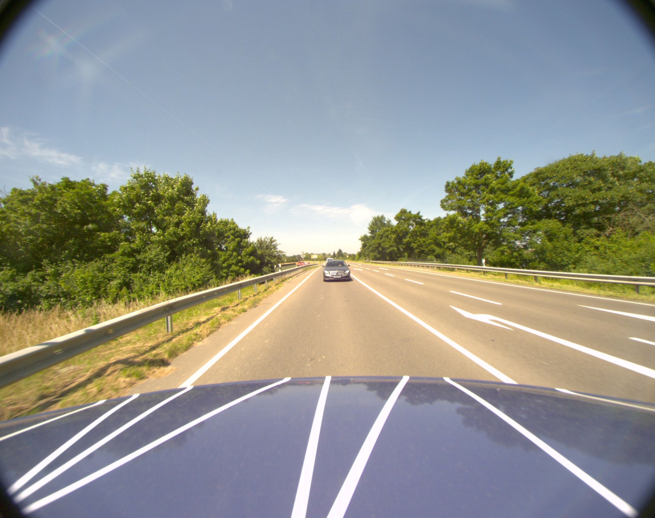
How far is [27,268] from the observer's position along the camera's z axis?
435 inches

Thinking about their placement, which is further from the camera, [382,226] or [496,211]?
[382,226]

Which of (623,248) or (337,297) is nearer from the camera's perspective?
(337,297)

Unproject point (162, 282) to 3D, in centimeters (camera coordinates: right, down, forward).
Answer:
(-896, 114, 1240)

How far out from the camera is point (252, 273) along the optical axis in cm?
3257

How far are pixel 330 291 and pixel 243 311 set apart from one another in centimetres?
523

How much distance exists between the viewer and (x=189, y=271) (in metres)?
13.3

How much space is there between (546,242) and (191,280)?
72.8 ft

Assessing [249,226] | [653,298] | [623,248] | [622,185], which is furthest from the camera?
[249,226]

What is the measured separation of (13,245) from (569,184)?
3580 centimetres

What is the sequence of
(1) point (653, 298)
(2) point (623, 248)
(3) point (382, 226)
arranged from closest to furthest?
(1) point (653, 298), (2) point (623, 248), (3) point (382, 226)

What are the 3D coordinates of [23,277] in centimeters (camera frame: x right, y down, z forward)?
(-1439, 73, 1085)

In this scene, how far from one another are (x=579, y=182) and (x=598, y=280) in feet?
57.6

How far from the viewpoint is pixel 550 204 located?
18.6 m

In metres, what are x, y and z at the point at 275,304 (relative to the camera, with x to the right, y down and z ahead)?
(-2.04, 1.63, 8.73)

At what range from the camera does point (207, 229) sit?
1554cm

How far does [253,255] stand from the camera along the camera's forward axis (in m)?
31.8

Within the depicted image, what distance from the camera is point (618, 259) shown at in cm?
1149

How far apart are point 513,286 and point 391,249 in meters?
37.1

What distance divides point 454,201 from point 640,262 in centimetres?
1144

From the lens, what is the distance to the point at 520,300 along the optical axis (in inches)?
326

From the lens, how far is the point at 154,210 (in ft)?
47.5

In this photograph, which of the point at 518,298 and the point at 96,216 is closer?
the point at 518,298
